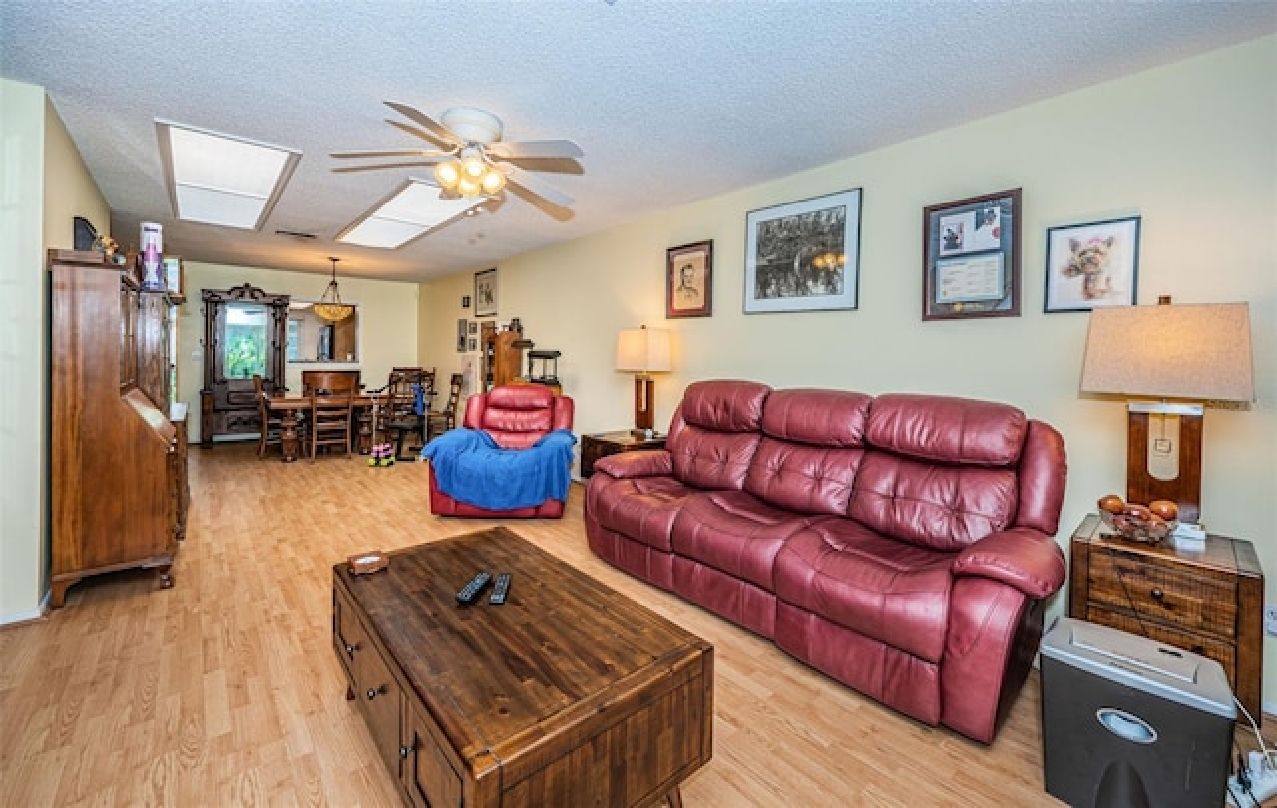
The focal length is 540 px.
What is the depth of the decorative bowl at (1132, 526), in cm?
188.8
